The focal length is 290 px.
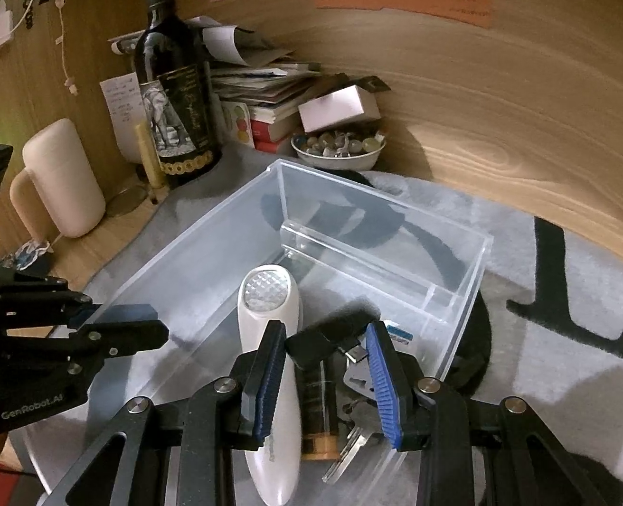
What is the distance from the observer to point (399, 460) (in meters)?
0.131

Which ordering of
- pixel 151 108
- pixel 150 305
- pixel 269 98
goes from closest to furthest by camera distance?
pixel 150 305, pixel 151 108, pixel 269 98

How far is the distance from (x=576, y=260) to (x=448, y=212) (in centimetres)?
16.0

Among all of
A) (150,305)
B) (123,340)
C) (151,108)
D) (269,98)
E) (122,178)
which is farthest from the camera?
(122,178)

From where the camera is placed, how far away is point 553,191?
26.2 cm

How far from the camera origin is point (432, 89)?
0.912 feet

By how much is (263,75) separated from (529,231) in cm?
32.8

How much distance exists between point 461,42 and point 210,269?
330 mm

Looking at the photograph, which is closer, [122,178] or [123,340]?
[123,340]

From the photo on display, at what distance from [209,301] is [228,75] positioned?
0.246m

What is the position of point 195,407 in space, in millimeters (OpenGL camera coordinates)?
(-31, -41, -66)

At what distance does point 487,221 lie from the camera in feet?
0.864

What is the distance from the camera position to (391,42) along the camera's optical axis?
26.4cm

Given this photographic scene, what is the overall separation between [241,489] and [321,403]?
0.074 m

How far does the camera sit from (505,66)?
0.213 meters

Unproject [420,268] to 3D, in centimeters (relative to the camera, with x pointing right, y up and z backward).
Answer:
(7.6, -1.1, -19.6)

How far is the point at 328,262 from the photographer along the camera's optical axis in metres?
0.239

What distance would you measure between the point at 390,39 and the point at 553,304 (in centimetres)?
32.4

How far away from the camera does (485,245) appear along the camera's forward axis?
14.6cm

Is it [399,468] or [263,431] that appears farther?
[399,468]

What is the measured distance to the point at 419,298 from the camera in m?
0.204

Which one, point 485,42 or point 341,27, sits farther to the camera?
point 341,27

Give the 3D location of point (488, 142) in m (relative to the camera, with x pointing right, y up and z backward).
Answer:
(0.205, 0.132, -0.280)
